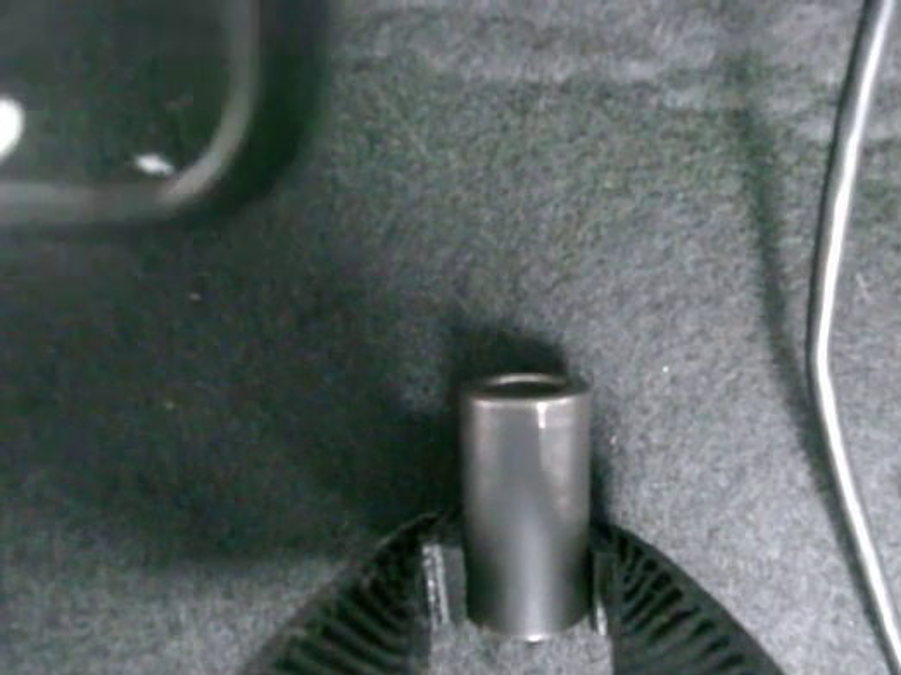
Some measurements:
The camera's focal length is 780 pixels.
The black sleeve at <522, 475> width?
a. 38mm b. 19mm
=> b
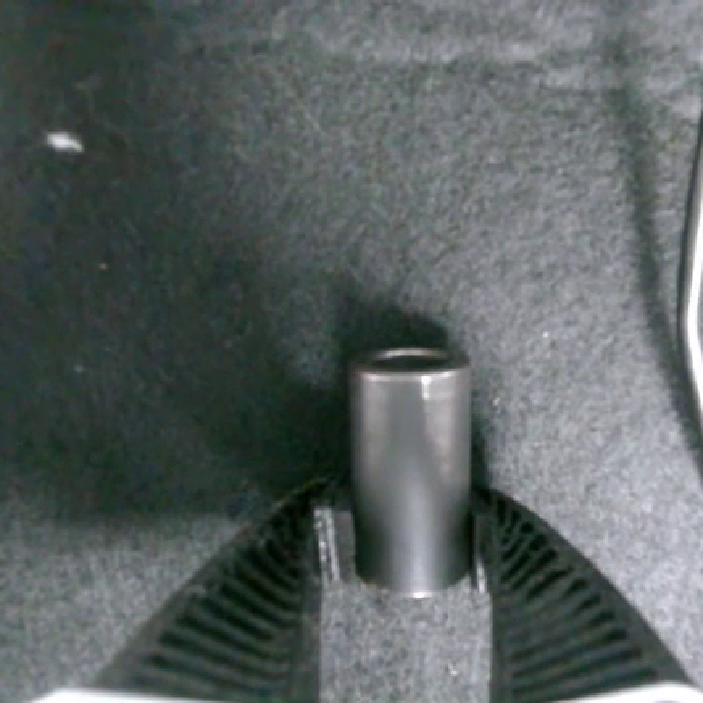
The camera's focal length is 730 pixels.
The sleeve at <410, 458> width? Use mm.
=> 18mm
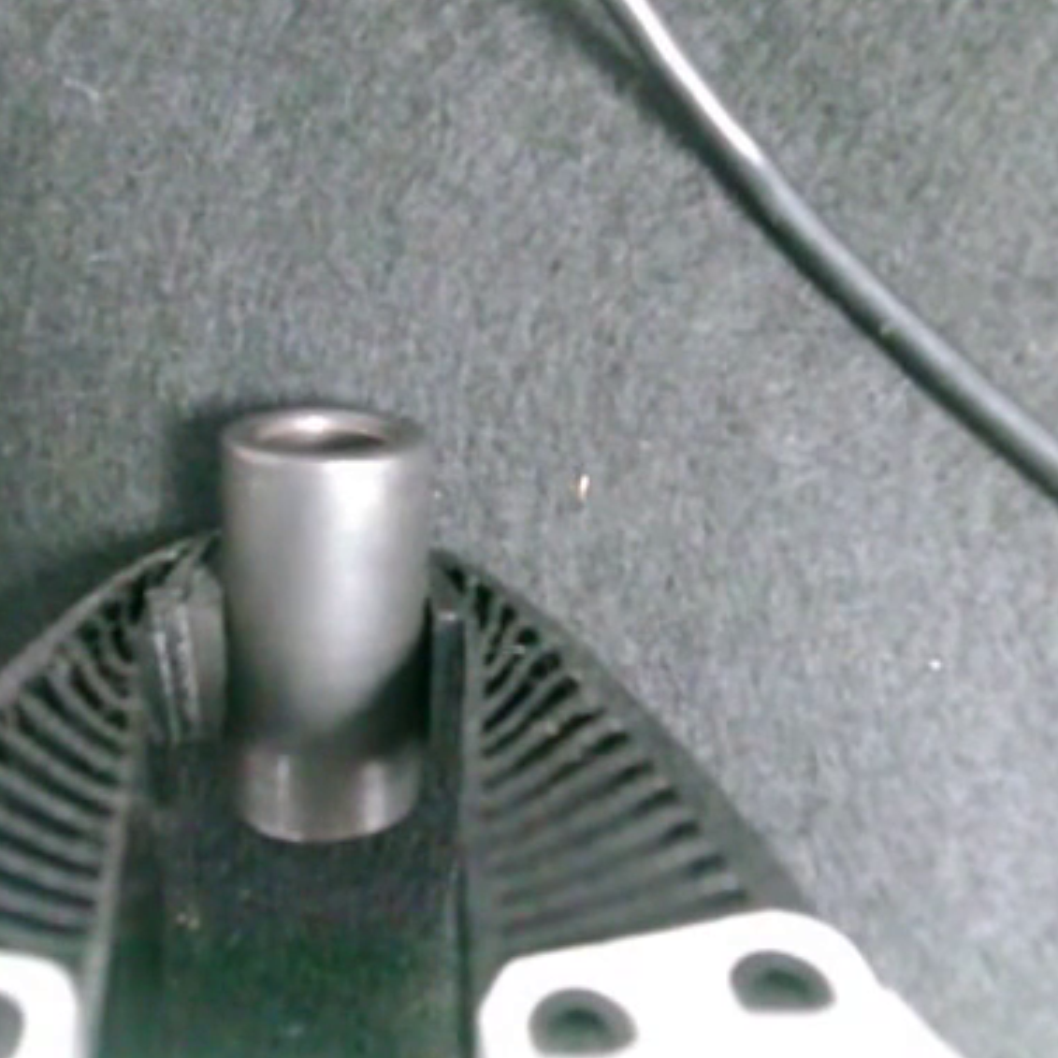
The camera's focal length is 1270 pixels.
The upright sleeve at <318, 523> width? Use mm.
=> 18mm
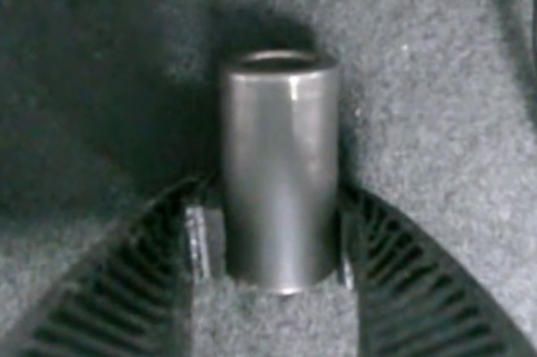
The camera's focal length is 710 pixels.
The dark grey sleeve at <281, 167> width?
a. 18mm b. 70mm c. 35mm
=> a
